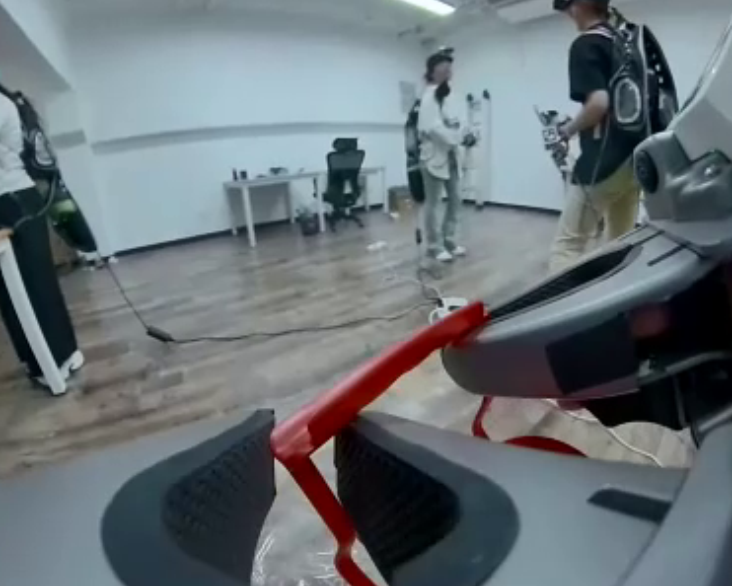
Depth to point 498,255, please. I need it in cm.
266.3cm
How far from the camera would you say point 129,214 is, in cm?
303.0cm
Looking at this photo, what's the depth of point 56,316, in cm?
94.0cm
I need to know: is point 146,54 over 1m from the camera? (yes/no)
yes
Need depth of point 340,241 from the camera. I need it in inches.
128.6in
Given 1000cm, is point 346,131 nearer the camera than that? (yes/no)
yes
